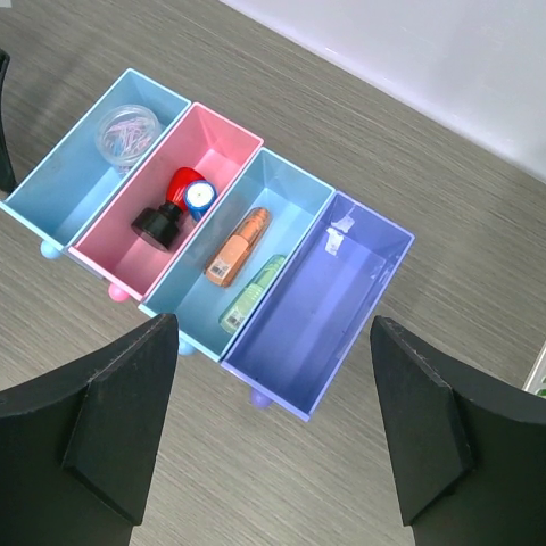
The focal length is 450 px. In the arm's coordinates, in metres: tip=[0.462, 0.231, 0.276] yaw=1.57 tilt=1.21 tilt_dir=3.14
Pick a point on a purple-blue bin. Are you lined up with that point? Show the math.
Purple-blue bin: pixel (290, 352)
Spot straight below the gripper: (274, 387)
Gap right in the picture ≈ 0.014 m
Gap up in the picture ≈ 0.031 m
Picture right, in the arm's axes = (cos(yaw), sin(yaw)) = (cos(1.57), sin(1.57)) = (0.001, 1.000)
Picture up, in the arm's axes = (-sin(yaw), cos(yaw)) = (-1.000, 0.001)
Move = gap right × picture right + gap up × picture up = 0.014 × (0.001, 1.000) + 0.031 × (-1.000, 0.001) = (-0.031, 0.014) m
Goal = tip + move = (0.462, 0.231) + (-0.031, 0.014) = (0.431, 0.245) m
Length of the move = √((-0.031)² + 0.014²) = 0.034 m
Lined up (within 0.02 m)? 0.034 ≥ 0.02, so no
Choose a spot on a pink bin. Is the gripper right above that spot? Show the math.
Pink bin: pixel (206, 142)
Spot straight below the gripper: (274, 387)
Gap right in the picture ≈ -0.069 m
Gap up in the picture ≈ 0.230 m
Picture right, in the arm's axes = (cos(yaw), sin(yaw)) = (cos(1.57), sin(1.57)) = (0.001, 1.000)
Picture up, in the arm's axes = (-sin(yaw), cos(yaw)) = (-1.000, 0.001)
Move = gap right × picture right + gap up × picture up = -0.069 × (0.001, 1.000) + 0.230 × (-1.000, 0.001) = (-0.230, -0.069) m
Goal = tip + move = (0.462, 0.231) + (-0.230, -0.069) = (0.232, 0.162) m
Length of the move = √((-0.230)² + (-0.069)²) = 0.240 m
Lined up (within 0.02 m)? 0.240 ≥ 0.02, so no
